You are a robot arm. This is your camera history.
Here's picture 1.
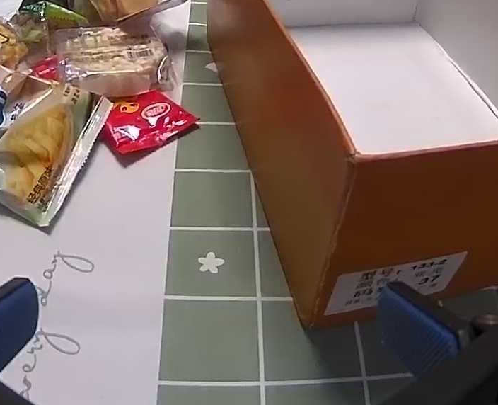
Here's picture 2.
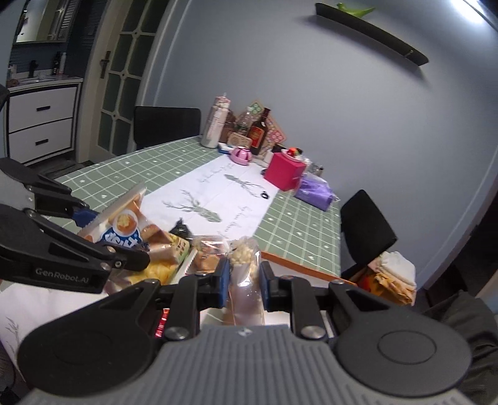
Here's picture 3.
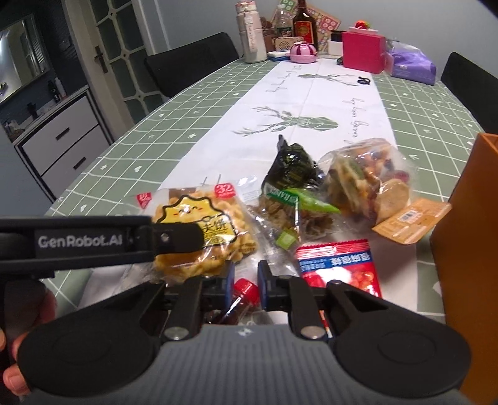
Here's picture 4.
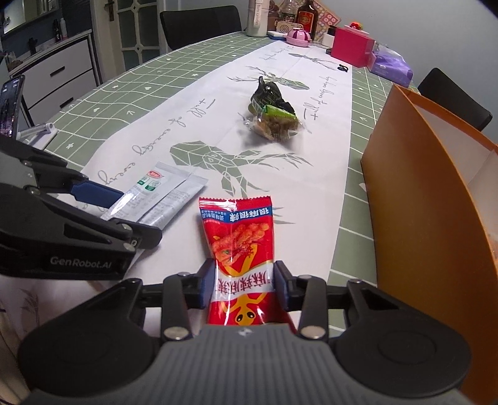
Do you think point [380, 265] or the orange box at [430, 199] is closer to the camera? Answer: orange box at [430, 199]
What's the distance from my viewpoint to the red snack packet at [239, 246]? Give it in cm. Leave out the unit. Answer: 15.4
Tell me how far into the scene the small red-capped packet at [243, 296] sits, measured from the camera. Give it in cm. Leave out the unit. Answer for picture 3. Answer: 12.9
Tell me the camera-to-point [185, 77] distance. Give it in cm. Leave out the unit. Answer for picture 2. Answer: 119.4
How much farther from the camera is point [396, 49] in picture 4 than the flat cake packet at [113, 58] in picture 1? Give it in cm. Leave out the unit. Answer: 31.7
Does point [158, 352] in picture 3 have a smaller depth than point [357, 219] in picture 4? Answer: Yes
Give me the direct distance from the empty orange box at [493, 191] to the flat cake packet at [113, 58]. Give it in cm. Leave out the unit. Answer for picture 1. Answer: 27.4
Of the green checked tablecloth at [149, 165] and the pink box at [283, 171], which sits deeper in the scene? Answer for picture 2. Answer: pink box
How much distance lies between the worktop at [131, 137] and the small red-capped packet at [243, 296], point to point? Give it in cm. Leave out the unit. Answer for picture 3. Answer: 43.0
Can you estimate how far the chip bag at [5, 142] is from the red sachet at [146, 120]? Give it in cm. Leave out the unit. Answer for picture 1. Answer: 9.8
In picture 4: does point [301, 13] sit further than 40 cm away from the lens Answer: Yes
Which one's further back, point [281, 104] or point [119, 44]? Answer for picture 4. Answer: point [119, 44]
